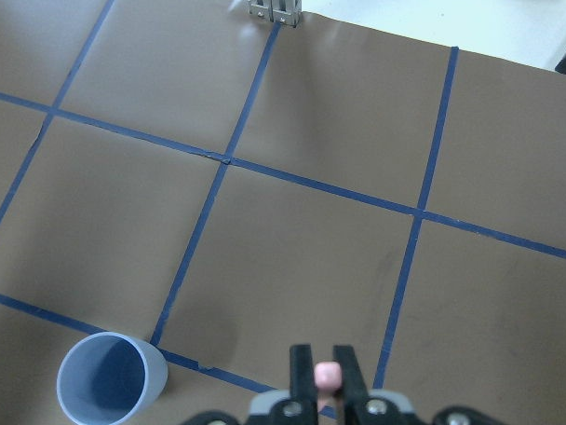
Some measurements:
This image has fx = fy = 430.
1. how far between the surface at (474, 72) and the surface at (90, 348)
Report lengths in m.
~0.543 m.
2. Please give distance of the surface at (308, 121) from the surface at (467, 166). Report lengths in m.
~0.201 m.
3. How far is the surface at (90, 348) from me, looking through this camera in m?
~0.393 m.
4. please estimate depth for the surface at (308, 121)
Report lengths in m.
~0.546 m.
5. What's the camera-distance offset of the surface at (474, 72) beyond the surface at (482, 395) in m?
~0.114 m.
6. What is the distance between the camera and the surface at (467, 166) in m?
~0.517 m.
